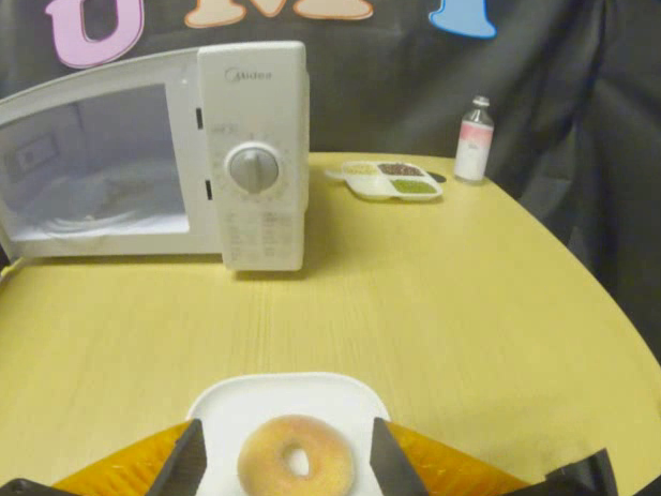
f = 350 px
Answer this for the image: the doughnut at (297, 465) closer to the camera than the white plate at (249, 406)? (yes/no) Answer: yes
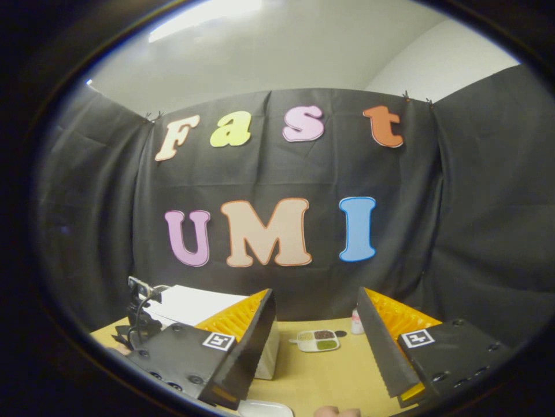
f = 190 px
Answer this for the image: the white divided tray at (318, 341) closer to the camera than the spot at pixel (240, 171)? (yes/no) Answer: yes
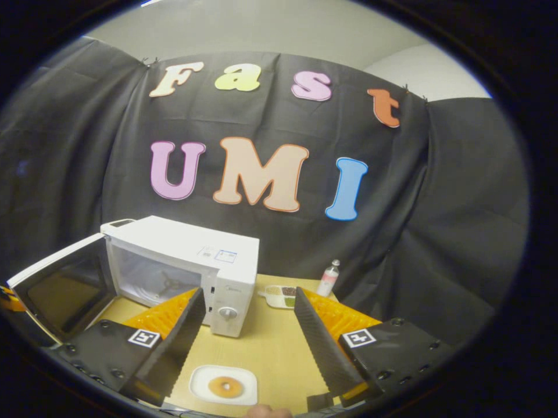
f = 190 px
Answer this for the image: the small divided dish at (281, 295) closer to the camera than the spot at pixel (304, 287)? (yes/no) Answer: yes
